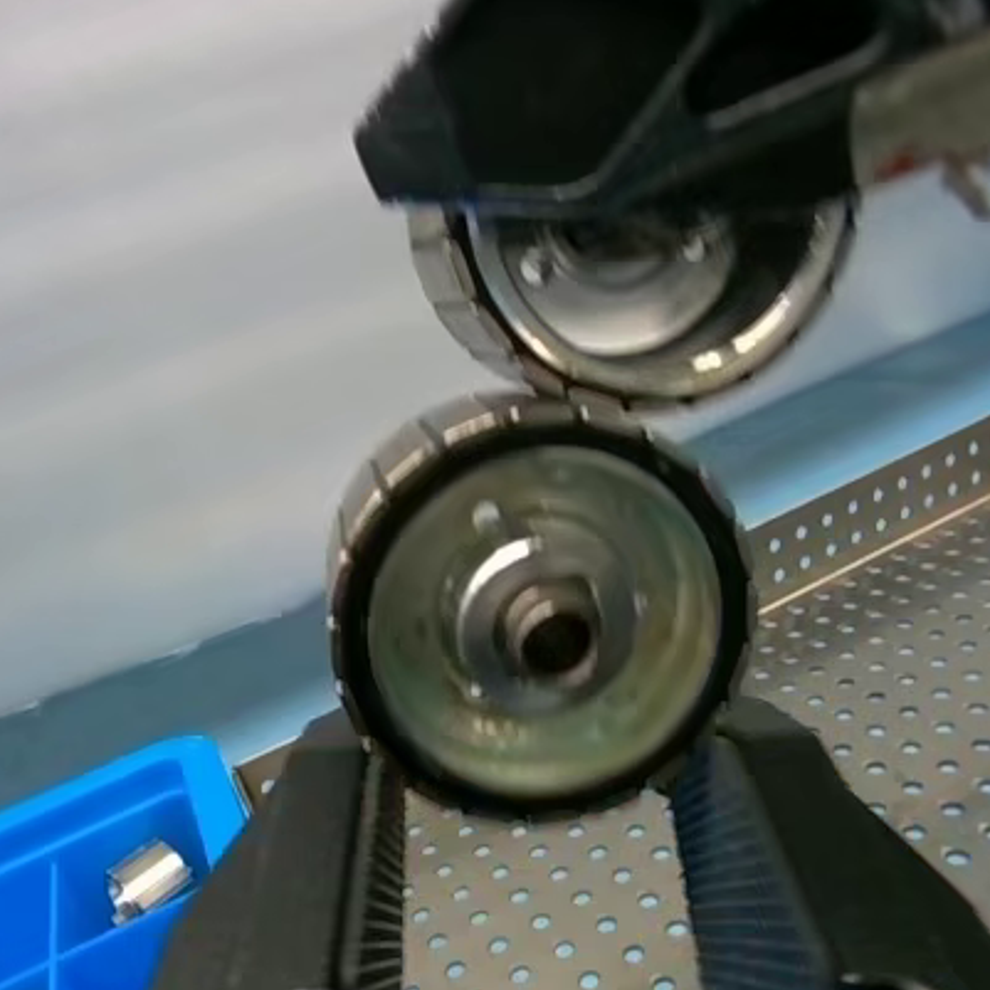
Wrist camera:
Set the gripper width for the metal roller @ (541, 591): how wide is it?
4 centimeters.

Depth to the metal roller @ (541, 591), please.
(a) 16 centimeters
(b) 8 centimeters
b

